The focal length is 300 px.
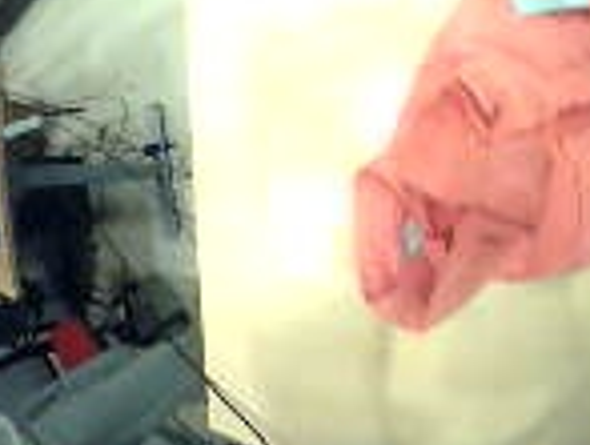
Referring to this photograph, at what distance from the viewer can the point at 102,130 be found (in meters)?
1.492

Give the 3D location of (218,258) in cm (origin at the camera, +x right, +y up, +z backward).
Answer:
(-10.0, -5.0, -39.5)

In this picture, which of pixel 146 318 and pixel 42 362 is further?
pixel 146 318

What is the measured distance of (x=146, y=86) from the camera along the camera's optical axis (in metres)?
1.331

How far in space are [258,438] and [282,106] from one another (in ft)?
1.519

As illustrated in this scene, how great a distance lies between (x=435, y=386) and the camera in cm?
32.0

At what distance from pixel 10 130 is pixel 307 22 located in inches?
33.73

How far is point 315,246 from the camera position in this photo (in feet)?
1.131

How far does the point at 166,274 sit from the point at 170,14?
4.511 ft

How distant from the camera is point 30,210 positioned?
1411 mm

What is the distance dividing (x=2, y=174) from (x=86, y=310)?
4.945ft

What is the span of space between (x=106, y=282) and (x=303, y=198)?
1859 millimetres

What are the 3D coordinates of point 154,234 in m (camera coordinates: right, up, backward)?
(-0.716, -0.077, -1.439)

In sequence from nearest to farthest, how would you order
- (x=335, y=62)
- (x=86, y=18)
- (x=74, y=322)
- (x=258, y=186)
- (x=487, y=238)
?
1. (x=487, y=238)
2. (x=335, y=62)
3. (x=258, y=186)
4. (x=74, y=322)
5. (x=86, y=18)

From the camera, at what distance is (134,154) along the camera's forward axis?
1.418 meters

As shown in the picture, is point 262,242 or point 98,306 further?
point 98,306

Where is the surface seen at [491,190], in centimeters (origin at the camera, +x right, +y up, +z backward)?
(14.3, 1.9, -20.4)

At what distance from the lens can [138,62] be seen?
4.362ft

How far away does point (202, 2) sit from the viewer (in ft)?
1.103

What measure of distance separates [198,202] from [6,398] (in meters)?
1.489

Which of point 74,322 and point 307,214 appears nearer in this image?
point 307,214

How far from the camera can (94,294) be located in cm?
176.2

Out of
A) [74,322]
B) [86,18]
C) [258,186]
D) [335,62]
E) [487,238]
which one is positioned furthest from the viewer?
[86,18]
